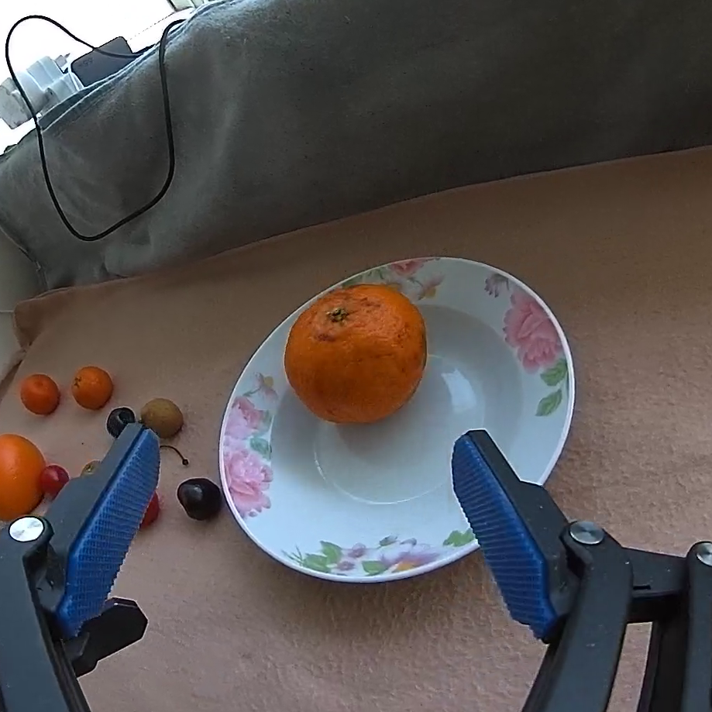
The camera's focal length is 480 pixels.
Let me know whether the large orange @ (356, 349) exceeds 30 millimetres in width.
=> Yes.
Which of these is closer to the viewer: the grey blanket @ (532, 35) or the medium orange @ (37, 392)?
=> The grey blanket.
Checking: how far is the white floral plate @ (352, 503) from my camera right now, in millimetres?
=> 213 millimetres.
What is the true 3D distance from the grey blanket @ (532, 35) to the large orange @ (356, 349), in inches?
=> 8.0 inches.
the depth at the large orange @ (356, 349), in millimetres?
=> 212 millimetres.
